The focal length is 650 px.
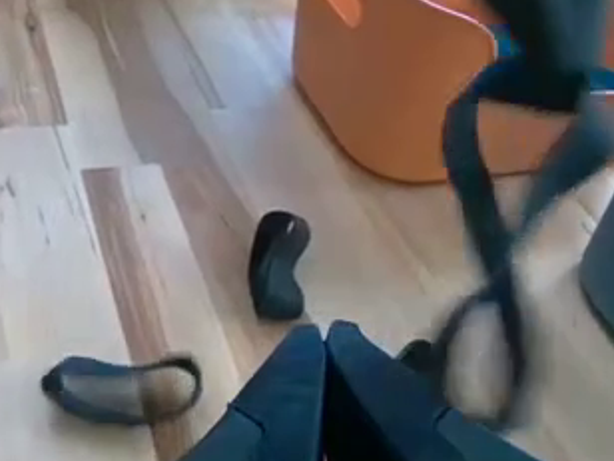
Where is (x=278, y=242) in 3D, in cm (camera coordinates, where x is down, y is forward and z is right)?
(0.6, 31.0, -1.4)

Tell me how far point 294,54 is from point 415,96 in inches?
5.10

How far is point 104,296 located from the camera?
0.949ft

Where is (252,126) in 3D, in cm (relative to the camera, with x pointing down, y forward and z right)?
(-6.6, 41.1, -3.6)

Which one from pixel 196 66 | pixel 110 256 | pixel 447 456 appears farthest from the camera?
pixel 196 66

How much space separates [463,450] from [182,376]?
221 mm

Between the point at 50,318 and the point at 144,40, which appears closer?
the point at 50,318

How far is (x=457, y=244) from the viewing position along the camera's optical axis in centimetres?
38.0

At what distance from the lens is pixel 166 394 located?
0.865 ft

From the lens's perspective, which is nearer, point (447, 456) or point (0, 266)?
point (447, 456)

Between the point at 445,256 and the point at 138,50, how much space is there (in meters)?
0.249

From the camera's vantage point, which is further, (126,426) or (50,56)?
(50,56)

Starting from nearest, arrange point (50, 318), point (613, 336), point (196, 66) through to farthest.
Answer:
point (50, 318), point (613, 336), point (196, 66)

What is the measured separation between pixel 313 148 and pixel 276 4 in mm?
191

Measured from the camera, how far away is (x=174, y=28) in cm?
47.2

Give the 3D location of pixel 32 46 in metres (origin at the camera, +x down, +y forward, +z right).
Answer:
(-0.120, 0.414, -0.180)

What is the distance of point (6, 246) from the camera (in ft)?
0.968

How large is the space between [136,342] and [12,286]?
0.203ft

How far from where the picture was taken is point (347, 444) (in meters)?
0.083

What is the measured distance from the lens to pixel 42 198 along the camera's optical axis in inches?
12.68

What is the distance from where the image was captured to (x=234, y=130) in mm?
403

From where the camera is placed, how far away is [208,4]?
513 mm

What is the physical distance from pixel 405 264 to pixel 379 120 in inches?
3.32
